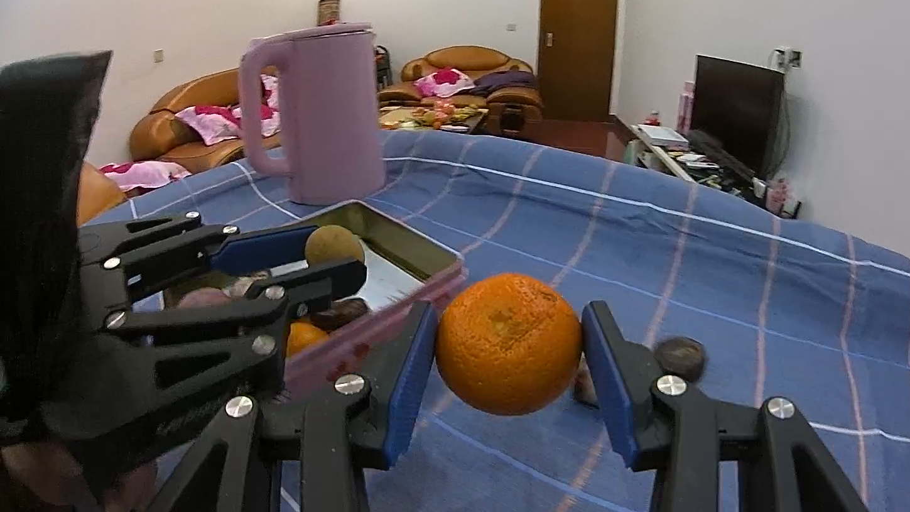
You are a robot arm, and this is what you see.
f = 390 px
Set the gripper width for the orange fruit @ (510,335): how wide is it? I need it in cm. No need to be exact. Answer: 4cm
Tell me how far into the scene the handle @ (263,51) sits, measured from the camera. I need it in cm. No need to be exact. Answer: 33cm
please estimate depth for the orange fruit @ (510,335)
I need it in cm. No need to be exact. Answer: 10cm
